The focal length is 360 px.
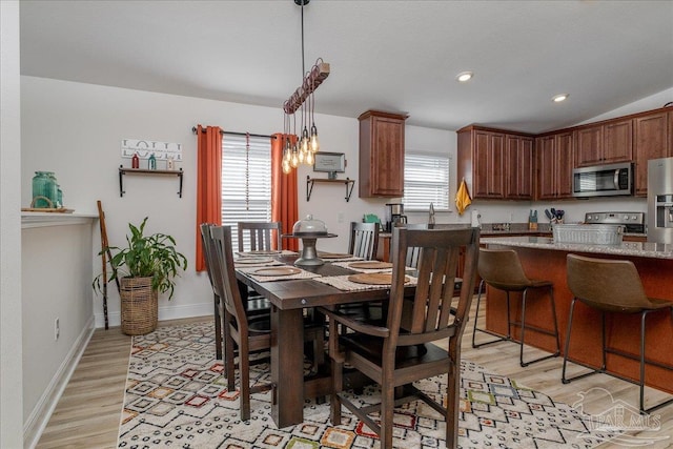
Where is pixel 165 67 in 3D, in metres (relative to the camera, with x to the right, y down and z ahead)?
(-1.60, -1.47, 3.37)

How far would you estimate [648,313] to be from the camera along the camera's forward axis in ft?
7.62

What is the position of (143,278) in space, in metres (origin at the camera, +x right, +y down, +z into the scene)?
(-1.86, 0.52, 3.45)

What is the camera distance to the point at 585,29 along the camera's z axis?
3.30 meters

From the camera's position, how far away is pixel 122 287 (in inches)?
134

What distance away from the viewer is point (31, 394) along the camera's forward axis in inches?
71.9

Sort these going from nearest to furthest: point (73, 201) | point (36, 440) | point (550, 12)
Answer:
1. point (36, 440)
2. point (550, 12)
3. point (73, 201)

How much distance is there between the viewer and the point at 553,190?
5578 mm

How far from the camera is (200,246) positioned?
13.1ft

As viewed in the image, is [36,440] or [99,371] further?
[99,371]

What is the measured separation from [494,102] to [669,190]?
2.19 metres

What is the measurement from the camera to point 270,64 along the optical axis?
3420 mm

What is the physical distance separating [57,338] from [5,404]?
1.66 m

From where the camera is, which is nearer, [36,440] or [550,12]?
[36,440]

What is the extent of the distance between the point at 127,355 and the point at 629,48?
5542mm

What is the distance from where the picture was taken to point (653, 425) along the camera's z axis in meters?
1.94

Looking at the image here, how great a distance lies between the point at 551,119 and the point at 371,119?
9.23ft

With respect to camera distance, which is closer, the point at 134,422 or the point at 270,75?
the point at 134,422

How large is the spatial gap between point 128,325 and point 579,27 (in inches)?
196

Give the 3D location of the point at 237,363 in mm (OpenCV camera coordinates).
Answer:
(-754, 1053, 2723)

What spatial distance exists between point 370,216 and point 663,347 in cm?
316

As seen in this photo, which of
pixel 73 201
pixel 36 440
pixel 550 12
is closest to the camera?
pixel 36 440

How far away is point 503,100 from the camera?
15.1ft
